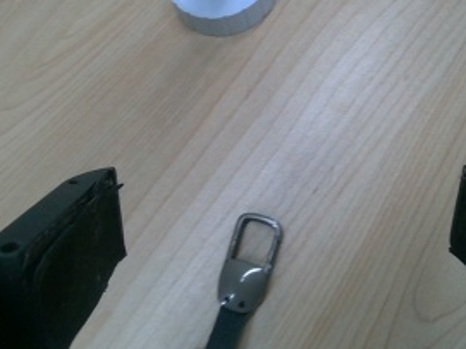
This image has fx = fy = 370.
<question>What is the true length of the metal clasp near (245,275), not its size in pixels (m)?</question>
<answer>That's around 0.042 m.</answer>
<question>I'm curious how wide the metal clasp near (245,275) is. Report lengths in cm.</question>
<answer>roughly 2.0 cm</answer>
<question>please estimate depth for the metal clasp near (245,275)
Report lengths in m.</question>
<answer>Roughly 0.161 m.</answer>
